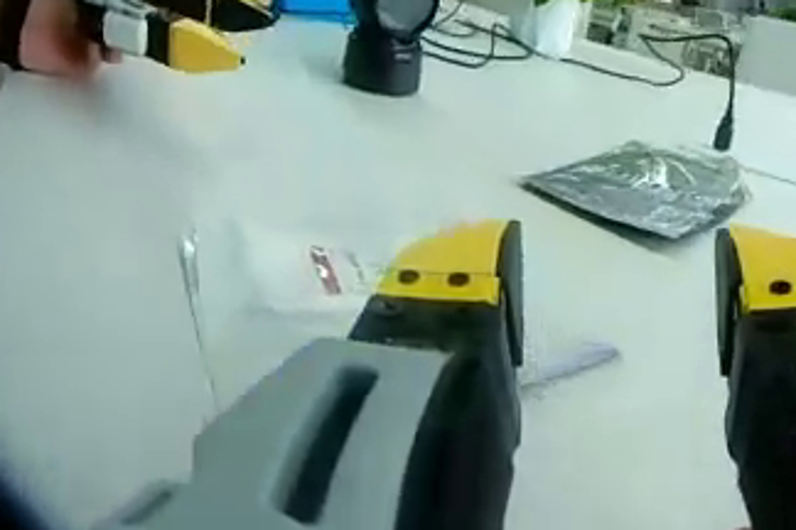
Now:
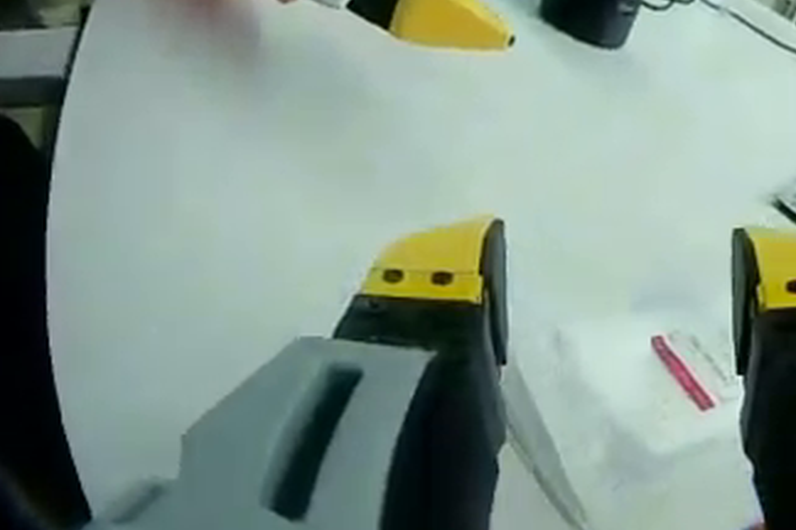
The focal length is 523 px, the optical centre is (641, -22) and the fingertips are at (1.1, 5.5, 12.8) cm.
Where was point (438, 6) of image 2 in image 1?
[194, 41]
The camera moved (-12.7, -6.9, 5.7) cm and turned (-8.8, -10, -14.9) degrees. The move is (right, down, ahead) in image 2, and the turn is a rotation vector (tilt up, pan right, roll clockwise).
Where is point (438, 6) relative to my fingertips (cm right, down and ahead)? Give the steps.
In image 1: (194, 41)
Lens distortion: too large to triangulate
Depth by eye ≈ 18.6 cm
Right of the camera ≈ -7.7 cm
Down from the camera ≈ 1.0 cm
From the fingertips = (right, down, depth) − fingertips = (-7.7, 1.0, 18.6) − (1.1, 5.5, 12.8) = (-8.8, -4.5, 5.8) cm
If I closed now, would that point be between the fingertips? no
